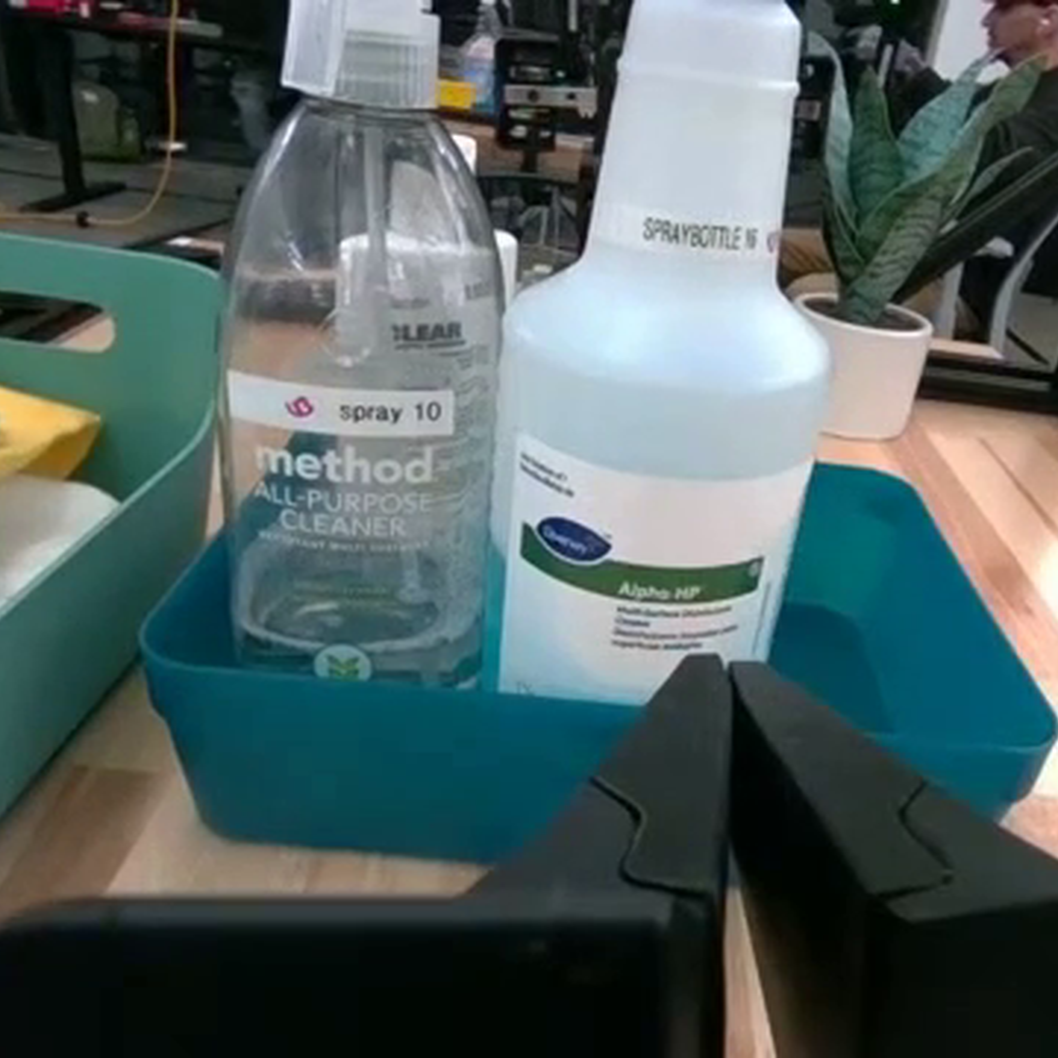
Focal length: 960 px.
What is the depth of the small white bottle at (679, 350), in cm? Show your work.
Real span ≈ 7.8 cm
Edge pixels: (506, 339), (826, 360)
Span in pixels = √((826 - 506)² + (360 - 339)²) = 321 px
Distance = focal length × real span / span in pixels = 960 × 7.8 / 321 = 23.3 cm
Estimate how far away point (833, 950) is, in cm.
6.6
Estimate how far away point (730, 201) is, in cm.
21.2
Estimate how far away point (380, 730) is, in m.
0.248
